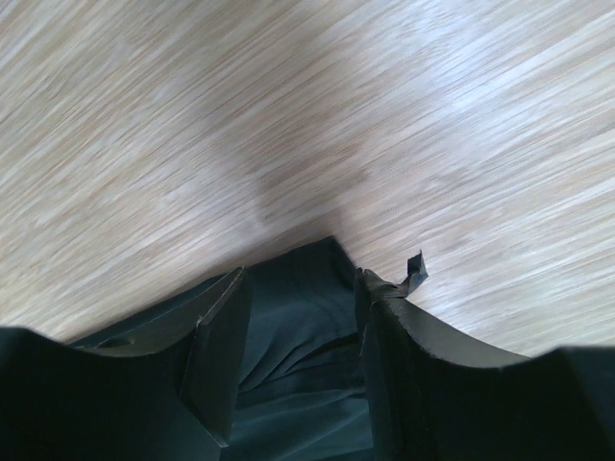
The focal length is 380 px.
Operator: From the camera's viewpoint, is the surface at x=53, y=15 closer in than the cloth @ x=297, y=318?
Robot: yes
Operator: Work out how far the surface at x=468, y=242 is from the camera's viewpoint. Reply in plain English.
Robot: Approximately 16.6 cm.
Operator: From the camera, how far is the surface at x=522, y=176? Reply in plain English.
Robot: 14.7 cm or so.
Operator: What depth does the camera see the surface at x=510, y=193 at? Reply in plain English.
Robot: Approximately 15.1 cm.
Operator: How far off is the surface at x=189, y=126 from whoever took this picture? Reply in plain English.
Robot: Around 13.8 cm.
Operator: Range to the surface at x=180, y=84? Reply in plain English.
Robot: About 13.0 cm from the camera.
